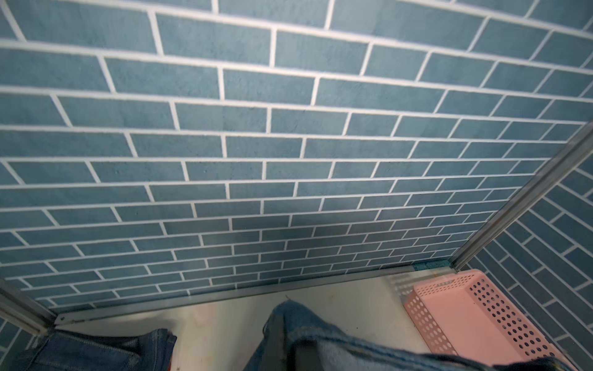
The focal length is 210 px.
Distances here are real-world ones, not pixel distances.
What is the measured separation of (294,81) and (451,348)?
0.61 m

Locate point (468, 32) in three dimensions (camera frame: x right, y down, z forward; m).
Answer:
(0.244, -0.214, 0.282)

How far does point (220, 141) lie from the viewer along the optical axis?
0.31 m

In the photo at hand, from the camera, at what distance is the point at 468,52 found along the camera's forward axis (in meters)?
0.30

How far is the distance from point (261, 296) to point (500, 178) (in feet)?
2.19

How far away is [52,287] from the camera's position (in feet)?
1.43

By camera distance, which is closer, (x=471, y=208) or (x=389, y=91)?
(x=389, y=91)

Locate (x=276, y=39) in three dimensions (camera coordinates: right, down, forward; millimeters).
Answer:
(-15, -179, 245)

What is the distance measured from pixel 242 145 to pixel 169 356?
41.9cm

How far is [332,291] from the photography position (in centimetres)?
60.7

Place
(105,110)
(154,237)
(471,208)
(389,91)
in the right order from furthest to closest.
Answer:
(471,208)
(154,237)
(389,91)
(105,110)

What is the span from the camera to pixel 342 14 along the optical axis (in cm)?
24.3

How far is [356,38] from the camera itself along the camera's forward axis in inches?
10.26

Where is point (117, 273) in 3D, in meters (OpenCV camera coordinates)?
(-0.372, 0.145, 0.450)

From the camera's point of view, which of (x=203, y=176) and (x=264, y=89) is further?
(x=203, y=176)

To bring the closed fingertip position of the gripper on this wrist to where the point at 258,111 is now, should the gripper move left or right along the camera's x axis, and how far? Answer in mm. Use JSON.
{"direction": "left", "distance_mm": 42}

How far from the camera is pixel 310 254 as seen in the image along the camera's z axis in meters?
0.56

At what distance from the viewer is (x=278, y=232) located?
1.553ft

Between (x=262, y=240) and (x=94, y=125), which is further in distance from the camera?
(x=262, y=240)

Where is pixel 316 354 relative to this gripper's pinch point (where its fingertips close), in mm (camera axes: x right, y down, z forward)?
(10, -4, -26)

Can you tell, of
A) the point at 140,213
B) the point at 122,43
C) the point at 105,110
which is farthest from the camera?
the point at 140,213

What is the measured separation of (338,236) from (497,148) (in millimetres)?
378

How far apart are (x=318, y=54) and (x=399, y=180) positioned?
11.84 inches

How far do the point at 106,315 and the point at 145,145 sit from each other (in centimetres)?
45.1

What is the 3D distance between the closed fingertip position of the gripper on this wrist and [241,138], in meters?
0.27

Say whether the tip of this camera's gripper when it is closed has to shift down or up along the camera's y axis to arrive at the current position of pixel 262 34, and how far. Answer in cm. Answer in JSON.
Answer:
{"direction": "up", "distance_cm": 23.1}

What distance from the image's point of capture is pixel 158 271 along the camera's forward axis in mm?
475
